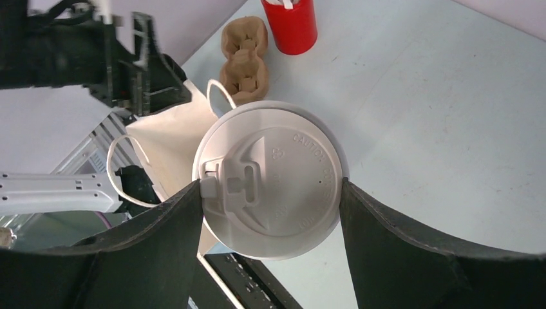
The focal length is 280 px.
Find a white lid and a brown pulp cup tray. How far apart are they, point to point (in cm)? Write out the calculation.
White lid: pixel (268, 170), depth ≈ 14.4 cm
Brown pulp cup tray: pixel (243, 72), depth ≈ 64.0 cm
Offset across the image ≈ 20.9 cm
Depth offset = 64.0 − 14.4 = 49.6 cm
Total distance = √(offset across the image² + depth offset²) = √(20.9² + 49.6²) = 53.8 cm
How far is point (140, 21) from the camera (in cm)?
25.6
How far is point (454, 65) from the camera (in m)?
0.573
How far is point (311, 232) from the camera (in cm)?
14.6
